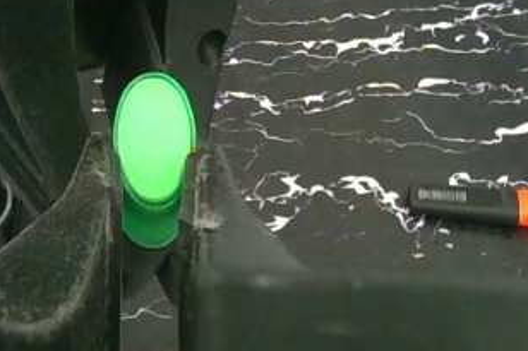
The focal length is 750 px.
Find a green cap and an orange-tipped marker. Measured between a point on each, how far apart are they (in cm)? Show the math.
Green cap: at (153, 115), depth ≈ 13.5 cm
Orange-tipped marker: at (501, 208), depth ≈ 49.8 cm
Offset in the image plane ≈ 22.6 cm
Depth offset = 49.8 − 13.5 = 36.3 cm
Straight-line distance = √(offset in the image plane² + depth offset²) = √(22.6² + 36.3²) = 42.8 cm
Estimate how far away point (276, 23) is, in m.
0.652
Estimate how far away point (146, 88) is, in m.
0.139
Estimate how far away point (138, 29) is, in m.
0.168
